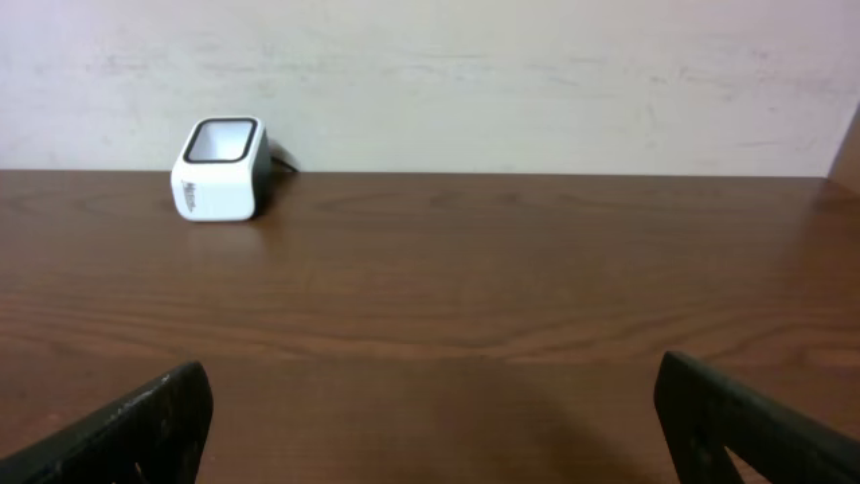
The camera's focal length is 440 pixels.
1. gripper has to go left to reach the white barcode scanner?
yes
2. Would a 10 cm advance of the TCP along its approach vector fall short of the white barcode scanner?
yes
